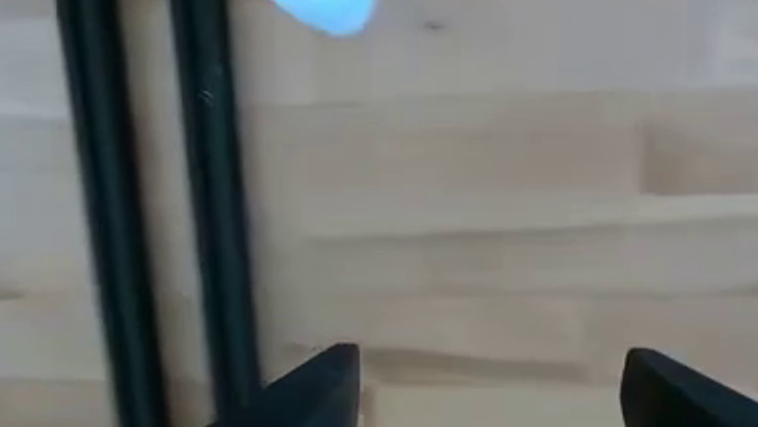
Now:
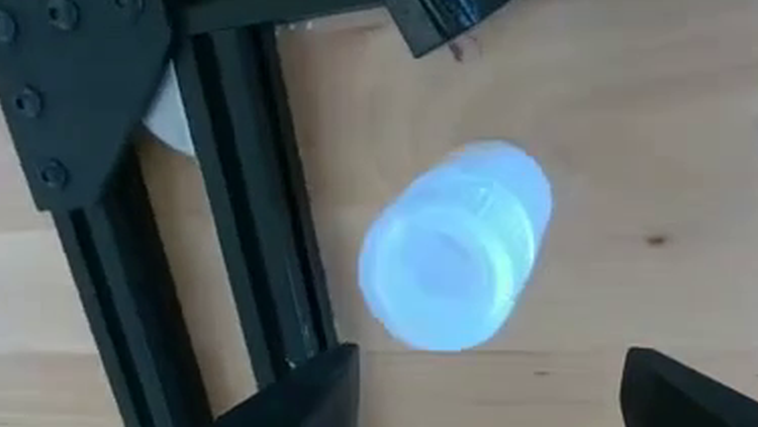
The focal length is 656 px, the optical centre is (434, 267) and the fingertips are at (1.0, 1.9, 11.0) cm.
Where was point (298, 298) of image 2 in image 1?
[215, 48]
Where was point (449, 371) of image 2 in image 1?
[309, 119]
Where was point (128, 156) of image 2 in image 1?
out of view
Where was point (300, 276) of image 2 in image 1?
[218, 33]
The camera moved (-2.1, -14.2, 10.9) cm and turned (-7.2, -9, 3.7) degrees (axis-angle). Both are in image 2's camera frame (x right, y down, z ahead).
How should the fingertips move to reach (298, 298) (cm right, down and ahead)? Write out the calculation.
In image 1: (215, 48)
Lens distortion: small
Without the rotation = (215, 48) rotated by (7.2, 9, -3.7) degrees = (301, -25)
Parallax in y = -25 - 298 = -323 px
Pixels from centre = -25 - 267 = -292 px
Depth = (focal length · move down - pixels from centre · move ahead) / parallax = (656 · (-14.2) - (-292) · 10.9) / (-323) = (-9315.2 - (-3182.8)) / (-323) = -6132.4 / (-323) = 19.0 cm
Right of the camera = (x - centre x) · depth / focal length = (298 - 434) · 19.0 / 656 = -3.9 cm
Down from the camera = (y - centre y) · depth / focal length = (298 - 267) · 19.0 / 656 = 0.9 cm
From the fingertips = (right, down, depth) - fingertips = (-3.9, 0.9, 19.0) - (1.0, 1.9, 11.0) = (-4.9, -1.0, 8.0) cm
Would closing now pinch that exact spot? no
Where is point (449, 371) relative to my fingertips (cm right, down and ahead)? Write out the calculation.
In image 1: (309, 119)
Lens distortion: small
Without the rotation = (309, 119) rotated by (7.2, 9, -3.7) degrees = (399, 38)
Parallax in y = 38 - 371 = -333 px
Pixels from centre = 38 - 267 = -229 px
Depth = (focal length · move down - pixels from centre · move ahead) / parallax = (656 · (-14.2) - (-229) · 10.9) / (-333) = (-9315.2 - (-2496.1)) / (-333) = -6819.1 / (-333) = 20.5 cm
Right of the camera = (x - centre x) · depth / focal length = (449 - 434) · 20.5 / 656 = 0.5 cm
Down from the camera = (y - centre y) · depth / focal length = (371 - 267) · 20.5 / 656 = 3.2 cm
From the fingertips = (right, down, depth) - fingertips = (0.5, 3.2, 20.5) - (1.0, 1.9, 11.0) = (-0.5, 1.3, 9.5) cm
Would closing now pinch that exact spot? no
